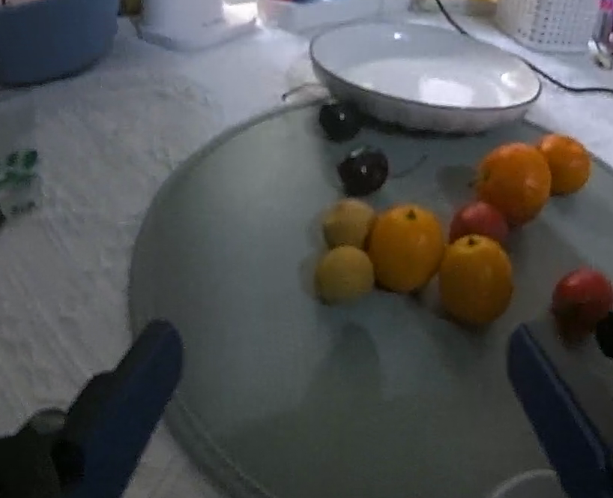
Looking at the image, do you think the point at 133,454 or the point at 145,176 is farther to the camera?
the point at 145,176

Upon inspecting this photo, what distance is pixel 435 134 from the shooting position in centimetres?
28.8

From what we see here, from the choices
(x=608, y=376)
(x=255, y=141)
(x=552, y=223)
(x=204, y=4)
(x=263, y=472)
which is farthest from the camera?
(x=204, y=4)

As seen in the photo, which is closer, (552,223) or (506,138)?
(552,223)

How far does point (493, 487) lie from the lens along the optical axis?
0.455ft

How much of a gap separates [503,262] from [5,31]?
35.1 cm

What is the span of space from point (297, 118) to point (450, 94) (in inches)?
4.69

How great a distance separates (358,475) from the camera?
145 mm

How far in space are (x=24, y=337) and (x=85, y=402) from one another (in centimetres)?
12.3

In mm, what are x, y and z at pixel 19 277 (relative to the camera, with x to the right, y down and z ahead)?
(-141, 17, 194)

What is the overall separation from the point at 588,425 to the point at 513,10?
1.636 ft

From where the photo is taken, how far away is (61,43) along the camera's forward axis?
294 mm

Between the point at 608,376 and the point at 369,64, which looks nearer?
the point at 608,376

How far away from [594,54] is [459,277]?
441mm

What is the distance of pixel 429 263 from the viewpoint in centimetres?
18.4

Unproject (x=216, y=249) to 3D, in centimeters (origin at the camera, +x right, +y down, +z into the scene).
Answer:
(-4.2, 0.0, 21.4)

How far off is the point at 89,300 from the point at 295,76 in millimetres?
239

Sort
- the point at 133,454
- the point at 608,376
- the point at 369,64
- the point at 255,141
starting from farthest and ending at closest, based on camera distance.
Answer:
the point at 369,64 > the point at 255,141 > the point at 608,376 > the point at 133,454

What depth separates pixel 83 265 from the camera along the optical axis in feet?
0.668

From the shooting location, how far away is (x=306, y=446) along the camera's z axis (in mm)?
152

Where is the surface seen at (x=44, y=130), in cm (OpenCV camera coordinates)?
(-18.6, -7.8, 27.9)

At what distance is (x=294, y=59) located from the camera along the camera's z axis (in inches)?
14.56

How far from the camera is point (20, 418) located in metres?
0.148
